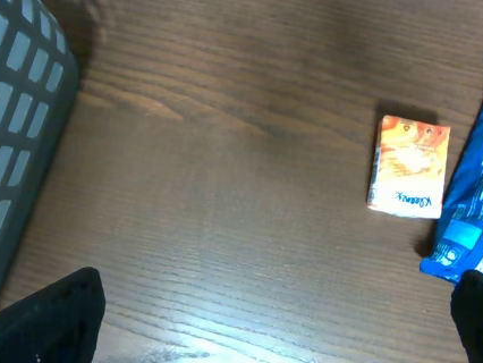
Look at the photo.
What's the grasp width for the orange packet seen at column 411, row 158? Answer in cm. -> 5.3cm.
